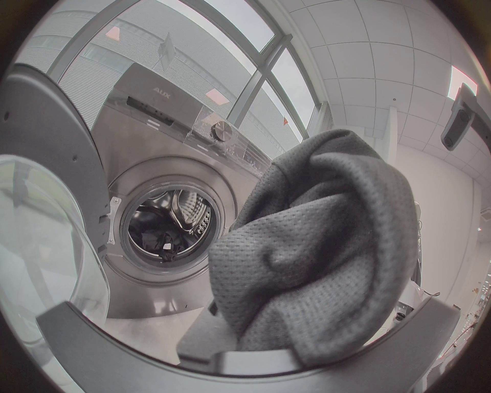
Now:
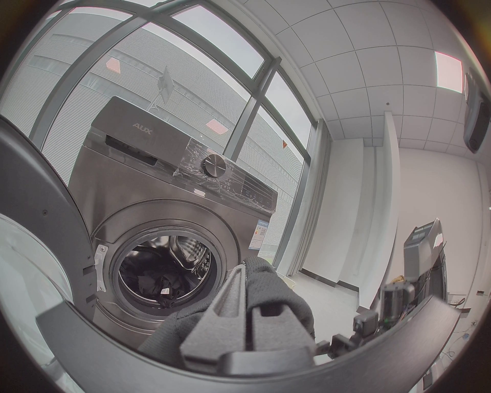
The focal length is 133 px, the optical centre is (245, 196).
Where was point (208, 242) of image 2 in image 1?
[211, 198]
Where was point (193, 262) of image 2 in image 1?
[191, 224]
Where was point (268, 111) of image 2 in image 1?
[272, 86]
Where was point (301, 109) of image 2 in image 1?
[306, 89]
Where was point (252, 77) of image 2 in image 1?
[259, 50]
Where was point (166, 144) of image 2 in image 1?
[182, 108]
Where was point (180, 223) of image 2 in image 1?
[188, 179]
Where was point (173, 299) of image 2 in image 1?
[174, 253]
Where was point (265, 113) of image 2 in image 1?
[269, 88]
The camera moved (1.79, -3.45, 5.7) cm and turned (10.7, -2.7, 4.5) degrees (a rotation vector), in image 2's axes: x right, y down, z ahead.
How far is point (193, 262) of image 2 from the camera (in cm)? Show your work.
Match in image 1: (191, 224)
Lens distortion: too large to triangulate
Estimated depth ≈ 63.7 cm
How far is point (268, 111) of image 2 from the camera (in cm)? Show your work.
Match in image 1: (272, 86)
Lens distortion: too large to triangulate
Estimated depth ≈ 146.9 cm
